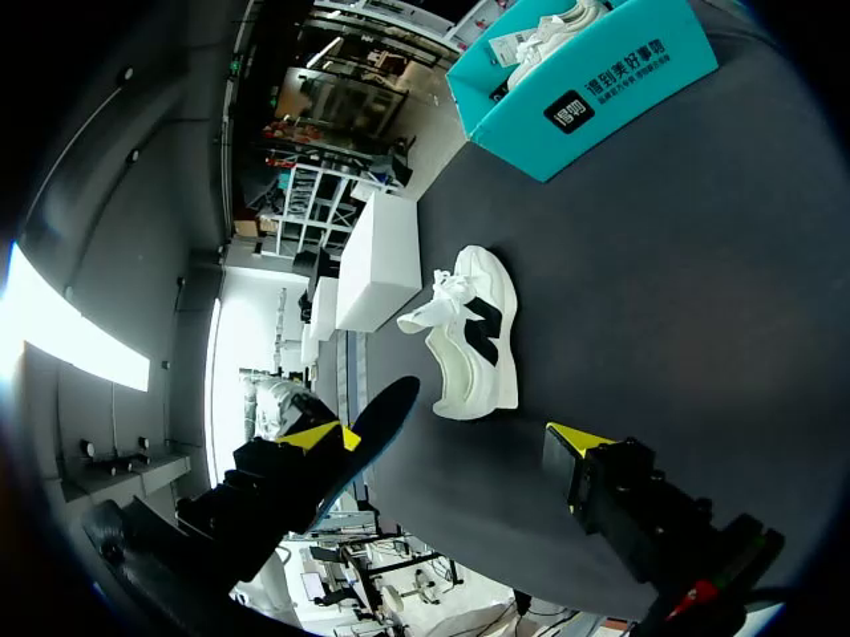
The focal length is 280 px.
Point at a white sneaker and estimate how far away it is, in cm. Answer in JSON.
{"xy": [470, 312], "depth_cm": 41.0}
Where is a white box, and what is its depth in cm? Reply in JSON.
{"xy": [379, 266], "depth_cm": 64.8}
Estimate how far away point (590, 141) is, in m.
0.30
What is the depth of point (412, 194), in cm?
293.1
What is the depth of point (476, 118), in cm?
35.1
